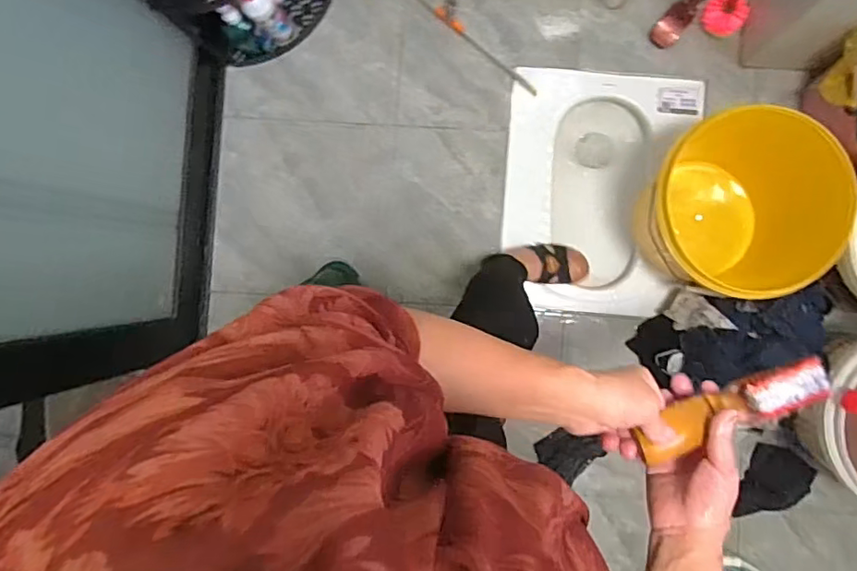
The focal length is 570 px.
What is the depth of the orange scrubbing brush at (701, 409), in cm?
53.0
